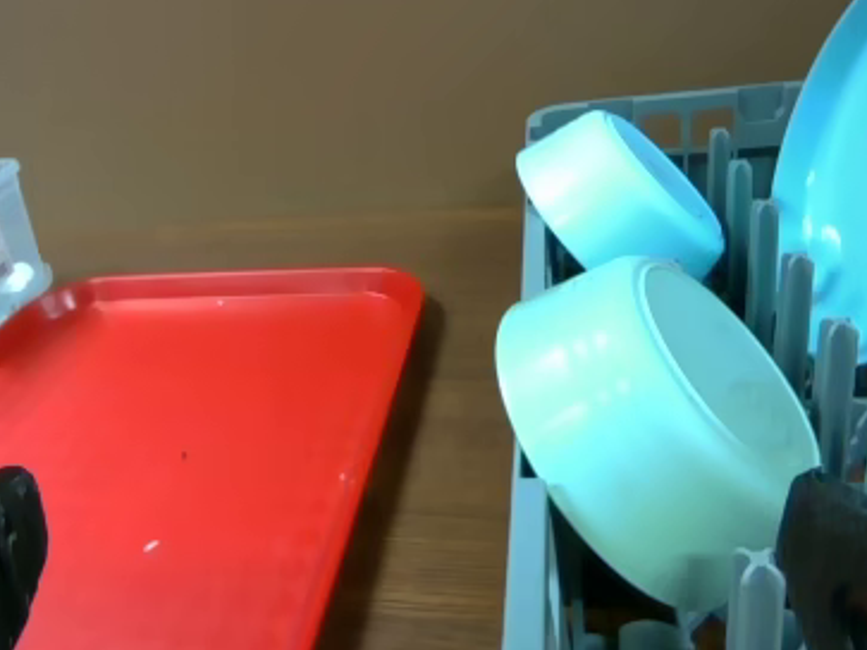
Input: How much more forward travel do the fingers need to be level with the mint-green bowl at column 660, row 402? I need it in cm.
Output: 10.4
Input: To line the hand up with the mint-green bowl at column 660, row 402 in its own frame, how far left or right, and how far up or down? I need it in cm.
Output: 6.8 right, then 6.4 down
